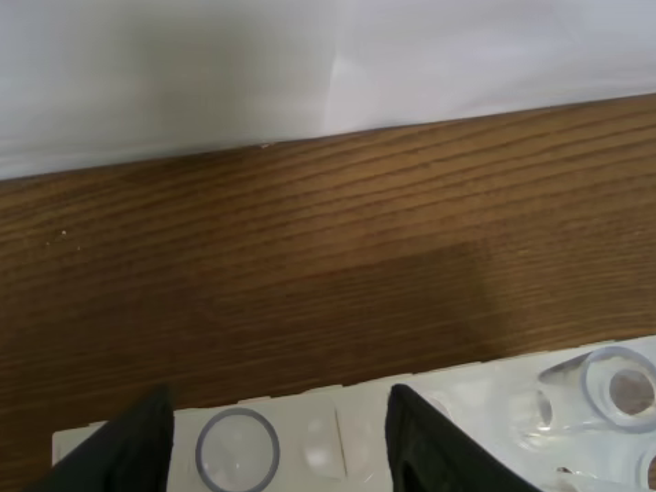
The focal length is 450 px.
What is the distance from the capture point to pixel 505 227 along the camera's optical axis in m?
0.256

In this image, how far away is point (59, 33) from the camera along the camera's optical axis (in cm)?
16.3

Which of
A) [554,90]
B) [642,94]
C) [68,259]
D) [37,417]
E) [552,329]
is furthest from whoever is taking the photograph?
[642,94]

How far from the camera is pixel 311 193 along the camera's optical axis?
0.813ft

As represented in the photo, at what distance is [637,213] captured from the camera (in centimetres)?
26.9

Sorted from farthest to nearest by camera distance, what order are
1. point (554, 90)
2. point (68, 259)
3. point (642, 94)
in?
point (642, 94)
point (554, 90)
point (68, 259)

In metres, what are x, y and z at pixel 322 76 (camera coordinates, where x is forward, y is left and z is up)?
(0.216, 0.003, 0.082)

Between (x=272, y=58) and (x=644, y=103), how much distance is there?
0.239 meters

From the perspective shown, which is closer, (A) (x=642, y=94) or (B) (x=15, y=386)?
(B) (x=15, y=386)

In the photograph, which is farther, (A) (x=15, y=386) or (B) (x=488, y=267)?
(B) (x=488, y=267)

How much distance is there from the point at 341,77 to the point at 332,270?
9.6 cm

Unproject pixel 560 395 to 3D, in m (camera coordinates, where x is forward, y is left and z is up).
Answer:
(0.133, -0.065, -0.042)

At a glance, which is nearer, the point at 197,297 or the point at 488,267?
the point at 197,297

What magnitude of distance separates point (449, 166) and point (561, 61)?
0.251ft

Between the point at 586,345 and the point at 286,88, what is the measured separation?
0.649ft

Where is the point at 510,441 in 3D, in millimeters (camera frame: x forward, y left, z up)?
(132, -51, -55)

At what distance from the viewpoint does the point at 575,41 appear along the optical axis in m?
0.237

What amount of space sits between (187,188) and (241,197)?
0.099 feet

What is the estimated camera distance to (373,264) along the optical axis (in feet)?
0.781

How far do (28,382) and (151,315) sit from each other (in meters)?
0.065

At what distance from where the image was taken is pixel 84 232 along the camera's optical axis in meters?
0.224

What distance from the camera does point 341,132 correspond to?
0.262 meters

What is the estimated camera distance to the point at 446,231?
9.88 inches
